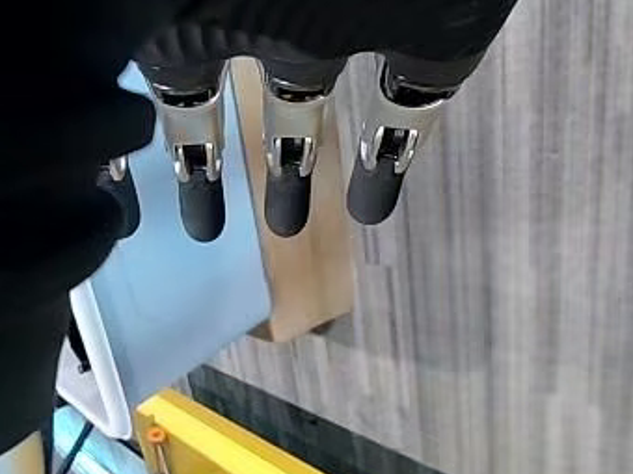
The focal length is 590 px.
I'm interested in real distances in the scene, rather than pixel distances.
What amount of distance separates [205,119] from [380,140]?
0.141 ft

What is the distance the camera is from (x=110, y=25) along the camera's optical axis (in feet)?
0.173

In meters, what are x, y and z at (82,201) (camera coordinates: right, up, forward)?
(-0.023, 0.004, 0.058)

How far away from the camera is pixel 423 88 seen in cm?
12.1

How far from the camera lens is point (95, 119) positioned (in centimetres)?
5.5

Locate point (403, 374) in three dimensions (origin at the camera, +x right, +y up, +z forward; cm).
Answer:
(10.9, -17.4, 73.8)

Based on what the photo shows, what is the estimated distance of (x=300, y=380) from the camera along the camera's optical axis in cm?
89.8

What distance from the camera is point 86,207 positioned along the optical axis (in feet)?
0.191

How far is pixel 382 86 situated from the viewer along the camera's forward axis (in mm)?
129

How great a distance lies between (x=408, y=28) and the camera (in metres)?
0.084

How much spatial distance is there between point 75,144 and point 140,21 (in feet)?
0.042

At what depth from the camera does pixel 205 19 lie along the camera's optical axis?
0.068 meters

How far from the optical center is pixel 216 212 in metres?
0.186

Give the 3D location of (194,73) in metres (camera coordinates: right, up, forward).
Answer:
(-0.024, 0.032, 0.119)

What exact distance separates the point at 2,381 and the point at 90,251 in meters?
0.016
